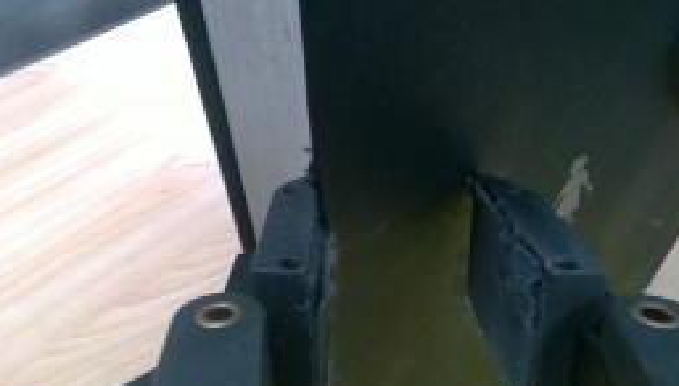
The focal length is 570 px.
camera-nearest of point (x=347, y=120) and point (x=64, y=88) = point (x=347, y=120)
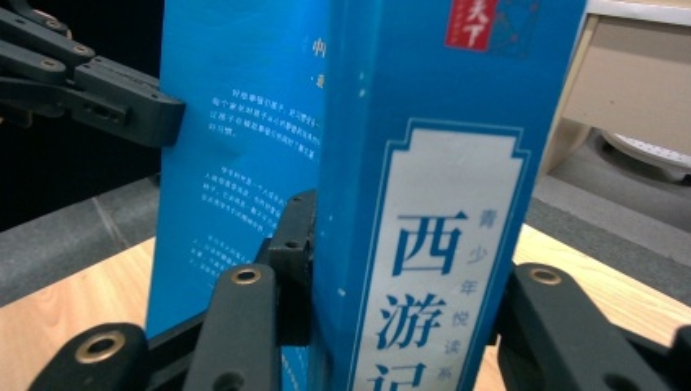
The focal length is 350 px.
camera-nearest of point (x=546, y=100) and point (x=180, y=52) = point (x=546, y=100)
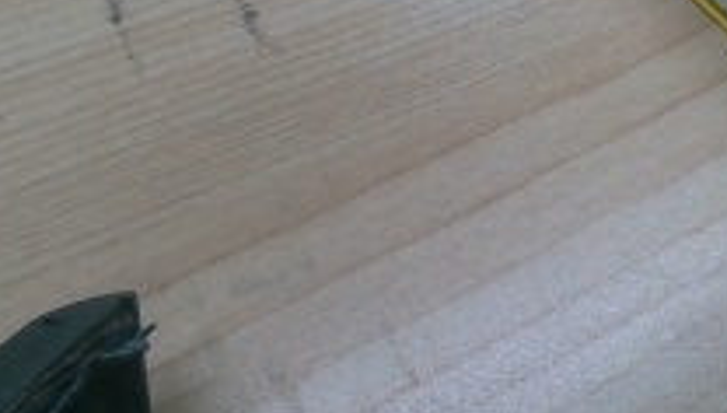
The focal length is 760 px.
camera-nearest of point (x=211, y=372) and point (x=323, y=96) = point (x=211, y=372)
